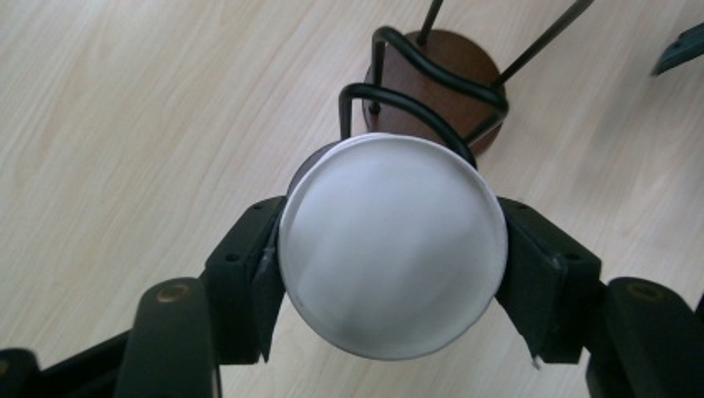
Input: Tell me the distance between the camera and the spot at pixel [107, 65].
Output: Looks like 0.276 m.
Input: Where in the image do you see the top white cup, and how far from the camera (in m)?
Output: [394, 244], 0.085 m
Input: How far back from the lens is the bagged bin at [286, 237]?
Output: I can't find the bagged bin in this picture.
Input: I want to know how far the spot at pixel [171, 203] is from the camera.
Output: Depth: 0.267 m.
